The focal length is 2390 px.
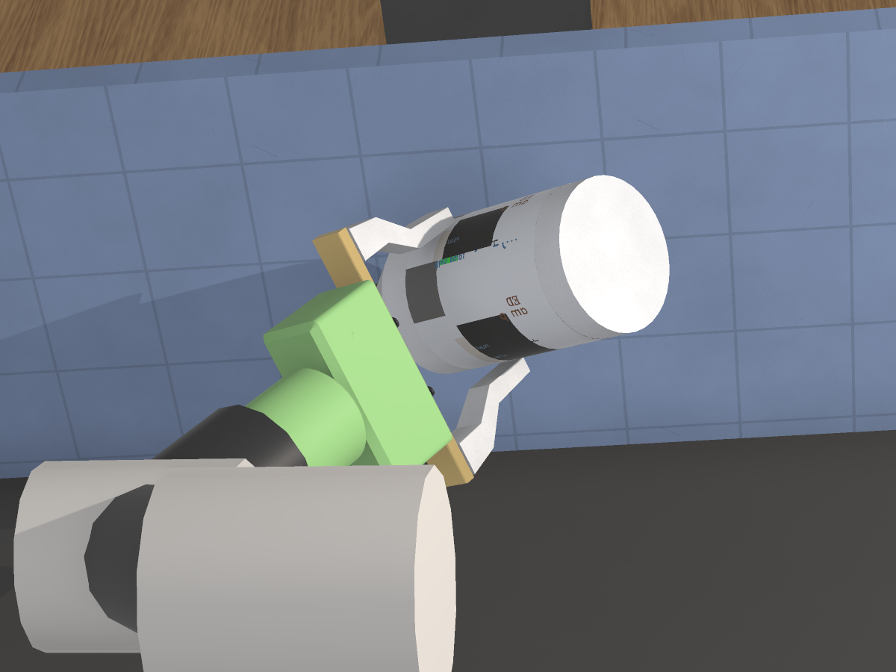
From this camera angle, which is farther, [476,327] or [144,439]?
[144,439]

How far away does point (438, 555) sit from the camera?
28.06 inches

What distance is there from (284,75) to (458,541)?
0.797ft

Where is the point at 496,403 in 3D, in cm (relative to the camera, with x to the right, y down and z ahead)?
(2.2, 3.0, 106.6)

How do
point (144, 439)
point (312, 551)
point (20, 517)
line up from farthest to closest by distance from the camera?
point (144, 439), point (20, 517), point (312, 551)

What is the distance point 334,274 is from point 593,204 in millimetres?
115

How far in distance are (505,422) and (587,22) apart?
61.97 inches

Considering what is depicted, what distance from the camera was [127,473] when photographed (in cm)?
91.4

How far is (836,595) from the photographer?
43.32 inches

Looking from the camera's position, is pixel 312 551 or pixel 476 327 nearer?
pixel 312 551

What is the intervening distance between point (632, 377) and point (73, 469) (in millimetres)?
355

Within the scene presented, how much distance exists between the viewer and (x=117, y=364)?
1196 mm

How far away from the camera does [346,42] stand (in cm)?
310.3

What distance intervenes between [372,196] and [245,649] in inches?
18.74

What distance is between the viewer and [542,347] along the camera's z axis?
3.434ft

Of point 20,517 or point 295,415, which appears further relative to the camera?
point 295,415

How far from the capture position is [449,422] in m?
1.207

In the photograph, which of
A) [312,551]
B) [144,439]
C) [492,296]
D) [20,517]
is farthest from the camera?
[144,439]

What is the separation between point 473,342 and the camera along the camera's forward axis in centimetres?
105.7

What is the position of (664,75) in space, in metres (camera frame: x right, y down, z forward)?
(0.099, -0.118, 1.084)

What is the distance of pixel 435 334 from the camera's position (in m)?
1.066

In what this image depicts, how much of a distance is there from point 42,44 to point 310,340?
229.3cm

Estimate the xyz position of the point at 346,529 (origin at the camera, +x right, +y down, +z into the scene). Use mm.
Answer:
(-29, 55, 680)
